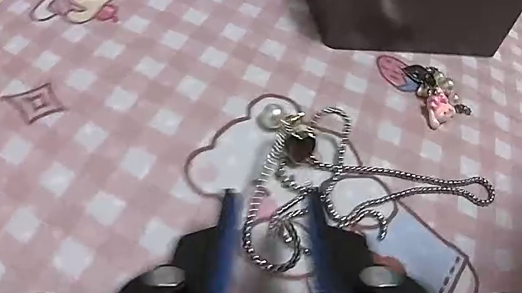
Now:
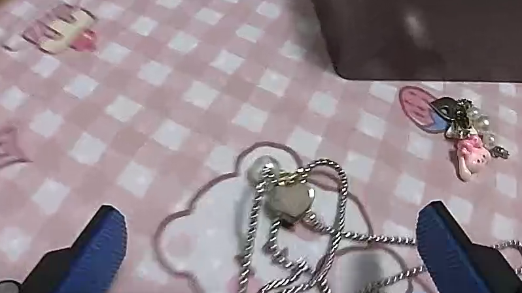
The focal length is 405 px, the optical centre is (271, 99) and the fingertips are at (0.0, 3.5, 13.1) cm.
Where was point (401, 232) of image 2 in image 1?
[385, 165]
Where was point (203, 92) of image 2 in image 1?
[216, 55]
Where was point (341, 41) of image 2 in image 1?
[327, 17]
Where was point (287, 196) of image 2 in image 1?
[293, 136]
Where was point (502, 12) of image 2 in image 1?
out of view
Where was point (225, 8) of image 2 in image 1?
out of view
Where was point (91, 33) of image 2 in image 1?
[112, 7]
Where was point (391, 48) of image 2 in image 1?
[369, 24]
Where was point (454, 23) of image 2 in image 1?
[422, 4]
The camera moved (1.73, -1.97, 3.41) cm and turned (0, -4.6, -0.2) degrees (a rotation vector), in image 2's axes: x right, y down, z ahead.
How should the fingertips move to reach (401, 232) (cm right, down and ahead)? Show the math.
Match in image 1: (385, 165)
Lens distortion: too large to triangulate
Estimated depth ≈ 14.2 cm
Right of the camera ≈ 4.9 cm
Down from the camera ≈ 5.0 cm
Offset = (right, down, depth) - fingertips = (4.9, 5.0, 14.2) - (0.0, 3.5, 13.1) = (4.9, 1.5, 1.1) cm
Would the fingertips close on that exact spot? maybe
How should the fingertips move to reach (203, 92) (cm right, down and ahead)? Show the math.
Match in image 1: (216, 55)
Lens distortion: small
Without the rotation = (216, 55) rotated by (0, 4.6, 0.2) degrees = (249, 55)
Disparity in x = 249 - 203 = 46 px
Pixels from centre = 249 - 271 = -22 px
Depth = (focal length × move right - pixels from centre × move ahead) / disparity = (405 × 1.73 - (-22) × 3.41) / 46 = (700.65 - (-75.02)) / 46 = 775.67 / 46 = 16.9 cm
Right of the camera = (x - centre x) × depth / focal length = (203 - 271) × 16.9 / 405 = -2.8 cm
Down from the camera = (y - centre y) × depth / focal length = (92 - 99) × 16.9 / 405 = -0.3 cm
Offset = (right, down, depth) - fingertips = (-2.8, -0.3, 16.9) - (0.0, 3.5, 13.1) = (-2.8, -3.8, 3.8) cm
Would the fingertips close on that exact spot? no
